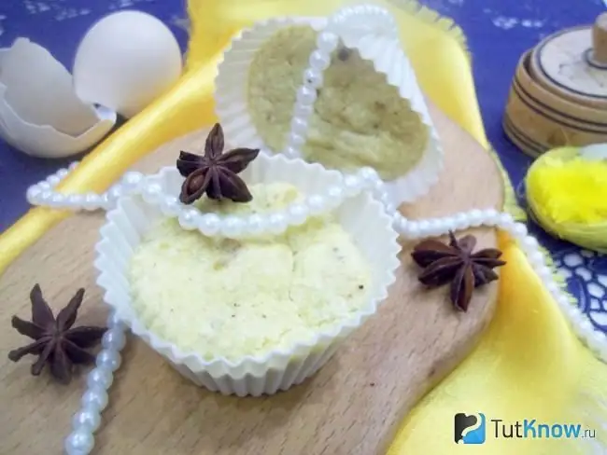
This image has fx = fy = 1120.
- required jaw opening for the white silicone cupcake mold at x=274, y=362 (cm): 7.4
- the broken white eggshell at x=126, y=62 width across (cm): 4.0
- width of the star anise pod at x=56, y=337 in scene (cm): 2.4
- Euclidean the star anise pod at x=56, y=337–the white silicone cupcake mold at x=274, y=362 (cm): 6.0
